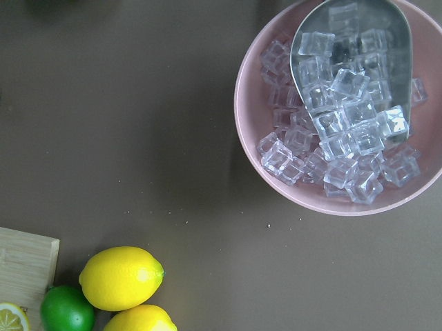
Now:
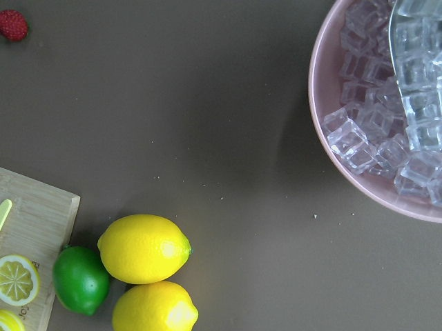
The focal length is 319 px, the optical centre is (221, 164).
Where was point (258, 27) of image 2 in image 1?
[197, 72]
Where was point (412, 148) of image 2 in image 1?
[328, 158]
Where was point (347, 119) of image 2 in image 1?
[276, 141]
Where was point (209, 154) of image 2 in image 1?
[170, 184]
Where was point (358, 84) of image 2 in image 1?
[284, 110]
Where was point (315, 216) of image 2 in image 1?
[268, 225]
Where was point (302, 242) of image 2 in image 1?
[261, 250]
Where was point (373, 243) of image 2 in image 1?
[321, 241]
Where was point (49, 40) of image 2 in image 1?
[16, 103]
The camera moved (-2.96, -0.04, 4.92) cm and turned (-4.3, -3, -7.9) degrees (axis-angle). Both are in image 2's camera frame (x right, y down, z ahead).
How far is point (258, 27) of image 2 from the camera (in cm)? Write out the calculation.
Same point in image 1: (197, 72)
Lens distortion: small
With the camera's turn undone = (197, 72) rotated by (4.3, 3, 7.9) degrees = (228, 44)
Parallax in x = 228 − 258 = -30 px
Pixels from centre = 228 − 221 = 7 px
Depth = (focal length × move right − pixels from centre × move ahead) / parallax = (319 × (-2.96) − 7 × 4.92) / (-30) = (-944.24 − 34.44) / (-30) = -978.68 / (-30) = 32.6 cm
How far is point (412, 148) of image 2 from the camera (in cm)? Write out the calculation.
Same point in image 1: (328, 158)
Lens distortion: small
With the camera's turn undone = (328, 158) rotated by (4.3, 3, 7.9) degrees = (349, 150)
Parallax in x = 349 − 412 = -63 px
Pixels from centre = 349 − 221 = 128 px
Depth = (focal length × move right − pixels from centre × move ahead) / parallax = (319 × (-2.96) − 128 × 4.92) / (-63) = (-944.24 − 629.76) / (-63) = -1574 / (-63) = 25.0 cm
